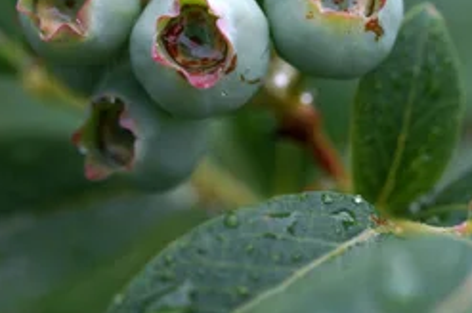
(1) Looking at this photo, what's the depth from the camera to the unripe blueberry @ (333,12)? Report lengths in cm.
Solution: Maybe 13.4 cm.
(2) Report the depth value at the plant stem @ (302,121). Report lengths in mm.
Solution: 156 mm or so.
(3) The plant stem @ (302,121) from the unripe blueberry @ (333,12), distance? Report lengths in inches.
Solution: Around 0.9 in.
